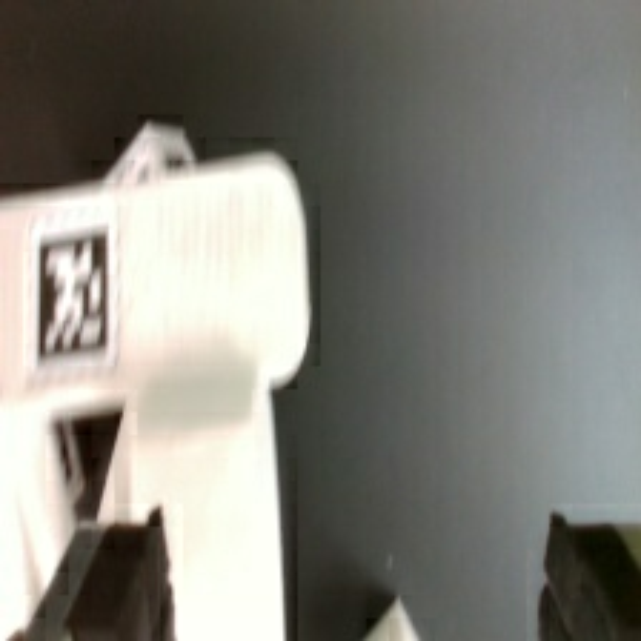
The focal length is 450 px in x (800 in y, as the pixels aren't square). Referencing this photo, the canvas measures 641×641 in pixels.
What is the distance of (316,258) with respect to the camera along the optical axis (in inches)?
6.66

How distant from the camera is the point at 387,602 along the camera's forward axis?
0.603 feet

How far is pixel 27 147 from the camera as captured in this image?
0.168 m

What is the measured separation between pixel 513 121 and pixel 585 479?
8.3cm

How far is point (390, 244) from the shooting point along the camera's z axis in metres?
0.168

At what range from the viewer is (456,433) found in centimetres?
17.5

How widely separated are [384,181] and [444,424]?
5.8 centimetres

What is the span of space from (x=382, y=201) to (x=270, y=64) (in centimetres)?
4.9

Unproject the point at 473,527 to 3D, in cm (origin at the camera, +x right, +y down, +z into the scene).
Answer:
(5.9, 4.7, 17.9)

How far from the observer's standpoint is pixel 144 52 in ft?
0.534

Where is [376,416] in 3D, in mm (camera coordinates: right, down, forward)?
(20, 22, 175)

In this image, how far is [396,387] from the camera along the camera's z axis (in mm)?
174

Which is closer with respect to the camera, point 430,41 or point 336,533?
point 430,41

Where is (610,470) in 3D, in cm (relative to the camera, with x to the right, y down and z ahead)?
(11.0, 3.4, 17.5)

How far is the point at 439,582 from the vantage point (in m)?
0.182

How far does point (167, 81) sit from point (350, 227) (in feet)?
0.238

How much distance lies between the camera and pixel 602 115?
161mm

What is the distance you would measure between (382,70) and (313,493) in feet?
0.309

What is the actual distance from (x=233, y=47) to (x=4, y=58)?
3.32 inches
